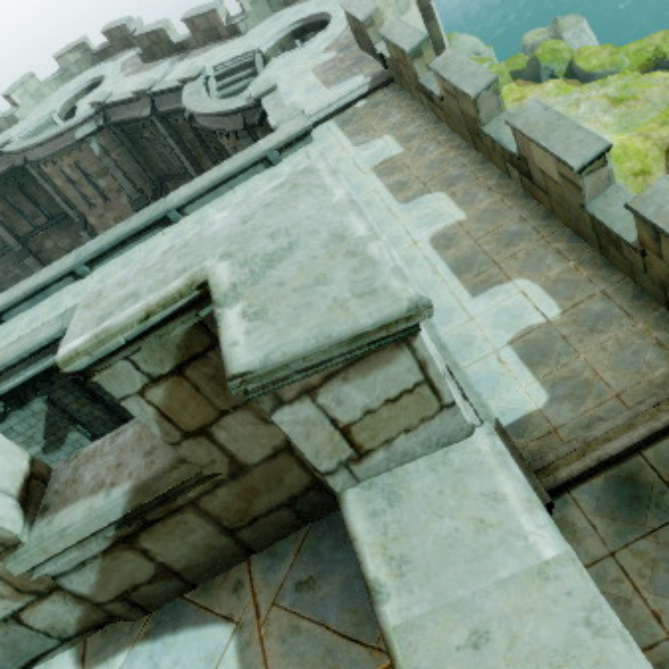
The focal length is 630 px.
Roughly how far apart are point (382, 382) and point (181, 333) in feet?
2.84

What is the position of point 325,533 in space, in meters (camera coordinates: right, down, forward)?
(-0.04, 1.05, 3.40)

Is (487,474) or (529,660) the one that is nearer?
(529,660)

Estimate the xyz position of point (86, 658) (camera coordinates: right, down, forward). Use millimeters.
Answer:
(-1355, 1769, 3571)

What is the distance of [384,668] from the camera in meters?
2.81

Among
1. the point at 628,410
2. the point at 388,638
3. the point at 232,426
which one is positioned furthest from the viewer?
the point at 628,410

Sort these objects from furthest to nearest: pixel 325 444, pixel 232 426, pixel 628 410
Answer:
pixel 628 410 > pixel 232 426 > pixel 325 444

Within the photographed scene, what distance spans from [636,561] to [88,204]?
3284 cm

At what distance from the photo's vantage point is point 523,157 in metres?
11.6

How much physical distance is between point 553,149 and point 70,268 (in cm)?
1432

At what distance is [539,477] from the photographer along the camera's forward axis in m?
8.10

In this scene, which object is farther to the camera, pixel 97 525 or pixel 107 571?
pixel 107 571

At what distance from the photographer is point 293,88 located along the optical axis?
69.2 ft

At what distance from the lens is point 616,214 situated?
9547 millimetres

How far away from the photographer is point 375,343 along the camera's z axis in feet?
6.79

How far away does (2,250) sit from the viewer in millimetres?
36360

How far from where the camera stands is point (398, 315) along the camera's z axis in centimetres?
197

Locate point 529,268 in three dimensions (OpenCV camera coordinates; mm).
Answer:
(3484, -1191, 11128)

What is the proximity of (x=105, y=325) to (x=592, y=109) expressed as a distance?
31278 mm

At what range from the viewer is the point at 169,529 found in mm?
3204

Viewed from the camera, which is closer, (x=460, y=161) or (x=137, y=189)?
(x=460, y=161)

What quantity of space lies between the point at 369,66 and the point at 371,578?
19647mm

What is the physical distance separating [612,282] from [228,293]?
9.25 metres
